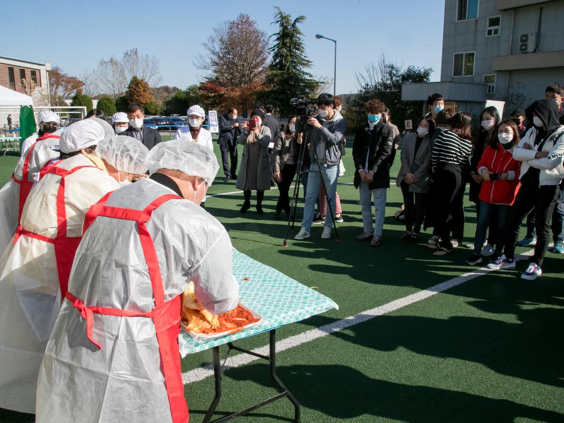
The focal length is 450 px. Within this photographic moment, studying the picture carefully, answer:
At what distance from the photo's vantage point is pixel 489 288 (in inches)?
197

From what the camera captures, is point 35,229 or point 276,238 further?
point 276,238

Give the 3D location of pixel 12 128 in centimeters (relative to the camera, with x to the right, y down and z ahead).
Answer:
(-1630, -503, 2716)

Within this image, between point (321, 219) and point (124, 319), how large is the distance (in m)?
6.22

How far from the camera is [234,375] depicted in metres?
3.39

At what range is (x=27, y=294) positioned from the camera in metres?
2.80

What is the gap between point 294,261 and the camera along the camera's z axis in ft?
19.5

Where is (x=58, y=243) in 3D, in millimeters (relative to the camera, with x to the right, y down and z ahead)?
(-1373, 195, 2767)

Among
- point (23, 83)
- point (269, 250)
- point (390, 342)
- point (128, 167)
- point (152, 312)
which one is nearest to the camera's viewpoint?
point (152, 312)

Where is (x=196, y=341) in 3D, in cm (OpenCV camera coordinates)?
(-43, 65, 225)

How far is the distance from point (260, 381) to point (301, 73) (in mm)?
39359

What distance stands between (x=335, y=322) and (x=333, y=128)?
3194 mm

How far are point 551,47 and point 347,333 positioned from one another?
28541 millimetres

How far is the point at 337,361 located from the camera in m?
3.57

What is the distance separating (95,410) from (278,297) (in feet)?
3.74

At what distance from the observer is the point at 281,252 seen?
248 inches

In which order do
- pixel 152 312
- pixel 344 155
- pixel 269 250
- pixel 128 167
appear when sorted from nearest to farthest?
pixel 152 312, pixel 128 167, pixel 269 250, pixel 344 155

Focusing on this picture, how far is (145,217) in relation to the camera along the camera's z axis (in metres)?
1.92

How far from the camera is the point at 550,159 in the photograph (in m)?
4.84

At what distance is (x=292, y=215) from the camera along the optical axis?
24.8ft

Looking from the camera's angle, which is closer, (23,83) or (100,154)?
(100,154)

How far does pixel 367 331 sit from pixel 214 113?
46.7 feet

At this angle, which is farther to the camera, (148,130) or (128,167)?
(148,130)
